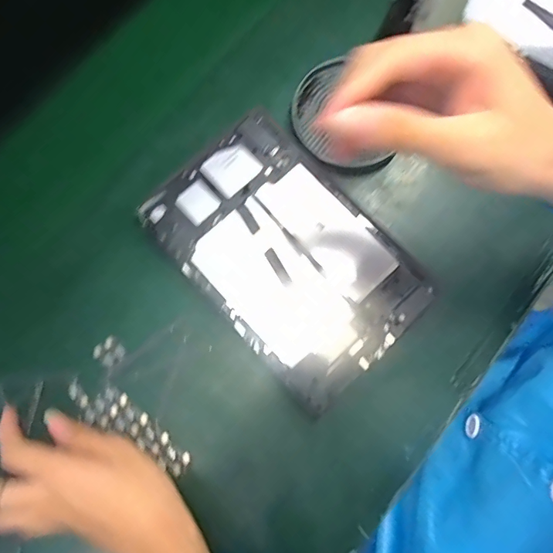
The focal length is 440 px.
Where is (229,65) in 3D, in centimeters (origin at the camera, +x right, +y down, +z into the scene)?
(-5.3, -23.5, 49.5)

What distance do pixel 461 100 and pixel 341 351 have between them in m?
0.22

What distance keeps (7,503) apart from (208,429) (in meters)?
0.16

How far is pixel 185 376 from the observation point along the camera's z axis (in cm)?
40.5

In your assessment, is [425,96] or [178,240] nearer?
[425,96]

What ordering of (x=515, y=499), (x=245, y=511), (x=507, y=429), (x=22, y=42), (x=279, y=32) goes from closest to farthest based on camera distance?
(x=515, y=499) < (x=507, y=429) < (x=245, y=511) < (x=279, y=32) < (x=22, y=42)

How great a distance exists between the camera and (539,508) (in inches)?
11.29

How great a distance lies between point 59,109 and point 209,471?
40.8 cm

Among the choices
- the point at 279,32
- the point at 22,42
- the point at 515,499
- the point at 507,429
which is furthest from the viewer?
the point at 22,42

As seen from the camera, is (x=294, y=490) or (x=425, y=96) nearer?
(x=425, y=96)

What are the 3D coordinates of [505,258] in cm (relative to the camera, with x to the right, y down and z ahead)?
(20.8, -1.6, 40.4)

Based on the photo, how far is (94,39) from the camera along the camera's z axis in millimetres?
626

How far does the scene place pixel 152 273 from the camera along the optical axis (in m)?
0.44

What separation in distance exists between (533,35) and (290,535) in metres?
0.49

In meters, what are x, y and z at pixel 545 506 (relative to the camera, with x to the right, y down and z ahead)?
(0.172, 0.147, 0.284)

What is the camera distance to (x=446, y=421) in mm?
398

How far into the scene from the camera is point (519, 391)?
0.37m

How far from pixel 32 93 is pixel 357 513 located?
0.65 m

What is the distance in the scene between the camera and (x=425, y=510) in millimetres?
385

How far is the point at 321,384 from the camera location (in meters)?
0.38

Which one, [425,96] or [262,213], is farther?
[262,213]

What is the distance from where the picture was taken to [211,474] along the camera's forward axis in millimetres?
390

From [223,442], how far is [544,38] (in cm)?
46.4
